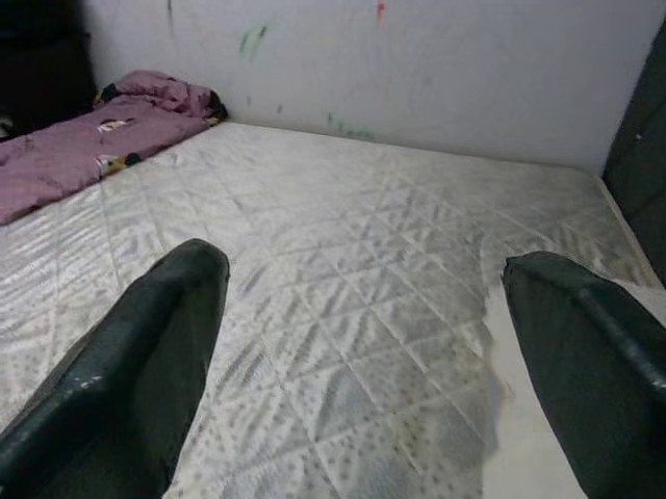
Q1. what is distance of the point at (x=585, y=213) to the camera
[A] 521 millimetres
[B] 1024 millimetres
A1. B

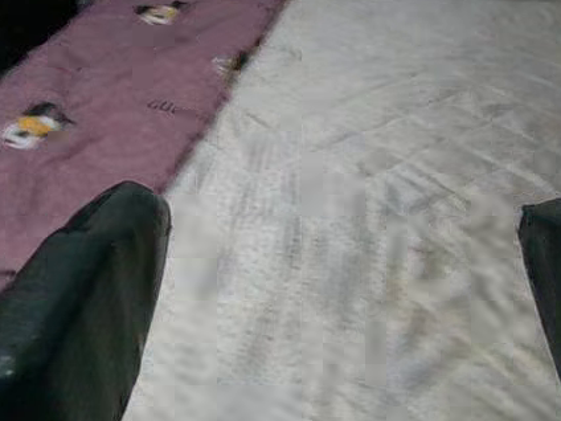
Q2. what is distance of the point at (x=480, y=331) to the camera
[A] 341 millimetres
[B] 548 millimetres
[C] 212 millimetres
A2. B

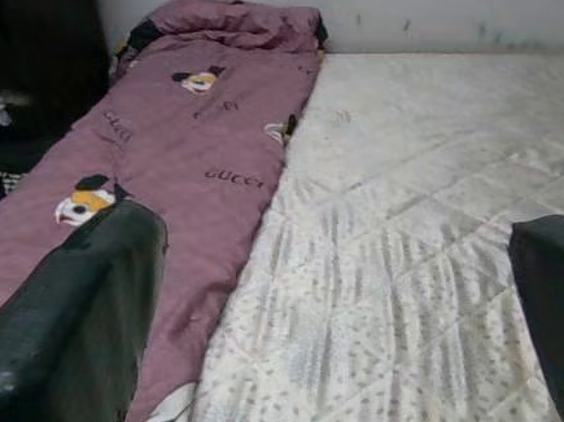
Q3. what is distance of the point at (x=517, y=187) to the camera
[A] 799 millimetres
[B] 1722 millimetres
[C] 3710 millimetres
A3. A

